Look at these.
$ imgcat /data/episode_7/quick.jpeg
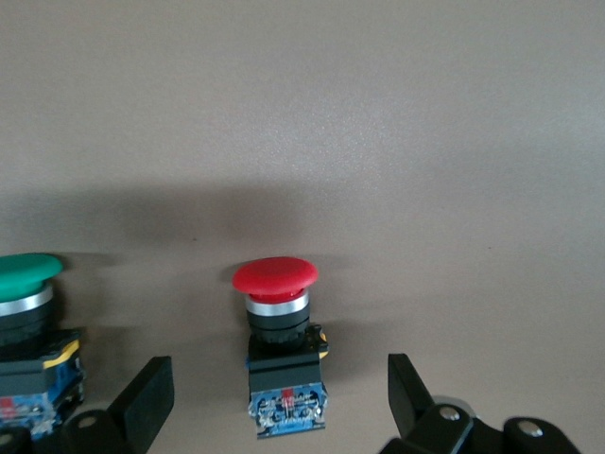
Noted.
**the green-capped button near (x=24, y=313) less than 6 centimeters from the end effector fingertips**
nope

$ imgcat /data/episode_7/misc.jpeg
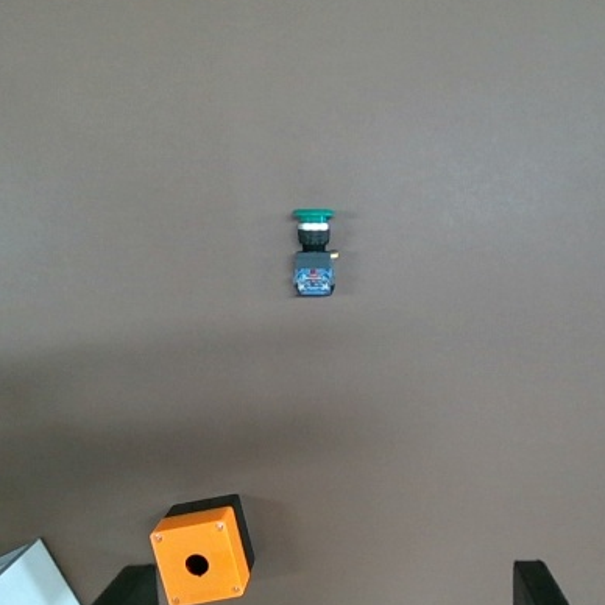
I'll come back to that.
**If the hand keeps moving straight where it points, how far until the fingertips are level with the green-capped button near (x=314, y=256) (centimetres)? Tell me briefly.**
Roughly 40.1 centimeters.

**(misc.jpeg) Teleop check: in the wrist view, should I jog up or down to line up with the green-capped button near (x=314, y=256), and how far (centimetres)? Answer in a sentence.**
It's 10.2 centimeters up.

